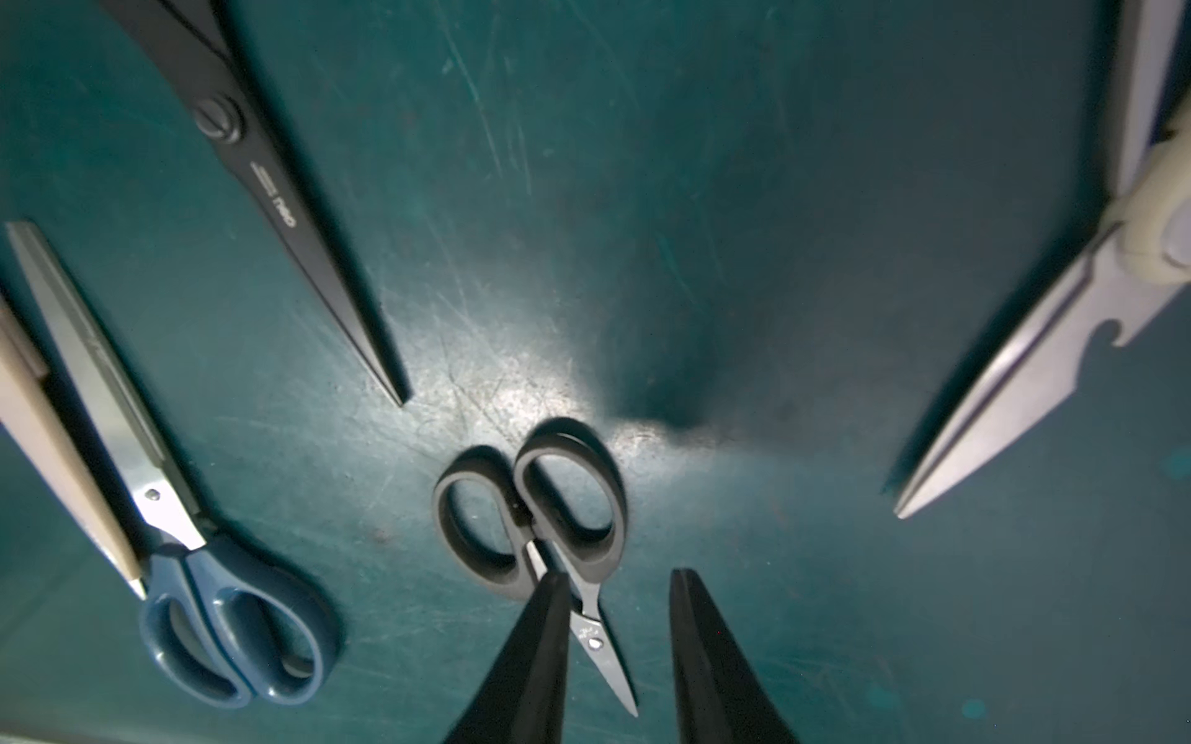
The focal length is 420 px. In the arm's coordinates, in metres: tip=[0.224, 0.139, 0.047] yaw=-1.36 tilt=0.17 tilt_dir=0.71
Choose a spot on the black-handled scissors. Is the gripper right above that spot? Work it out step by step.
Black-handled scissors: pixel (175, 29)
Spot straight below the gripper: (608, 507)
Error right in the image ≈ -0.099 m
Error up in the image ≈ 0.115 m
Image right, in the arm's axes = (cos(yaw), sin(yaw)) = (cos(-1.36), sin(-1.36)) = (0.209, -0.978)
Image up, in the arm's axes = (-sin(yaw), cos(yaw)) = (0.978, 0.209)
Move = error right × image right + error up × image up = -0.099 × (0.209, -0.978) + 0.115 × (0.978, 0.209) = (0.092, 0.121) m
Target = tip + move = (0.224, 0.139) + (0.092, 0.121) = (0.316, 0.260) m
Distance to move = √(0.092² + 0.121²) = 0.152 m
Lined up (within 0.02 m)? 0.152 ≥ 0.02, so no
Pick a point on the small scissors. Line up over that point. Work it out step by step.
Small scissors: pixel (531, 507)
Spot straight below the gripper: (608, 507)
Error right in the image ≈ -0.024 m
Error up in the image ≈ -0.002 m
Image right, in the arm's axes = (cos(yaw), sin(yaw)) = (cos(-1.36), sin(-1.36)) = (0.209, -0.978)
Image up, in the arm's axes = (-sin(yaw), cos(yaw)) = (0.978, 0.209)
Move = error right × image right + error up × image up = -0.024 × (0.209, -0.978) + (-0.002) × (0.978, 0.209) = (-0.007, 0.023) m
Target = tip + move = (0.224, 0.139) + (-0.007, 0.023) = (0.217, 0.162) m
Distance to move = √((-0.007)² + 0.023²) = 0.024 m
Already lined up (within 0.02 m)? 0.024 ≥ 0.02, so no
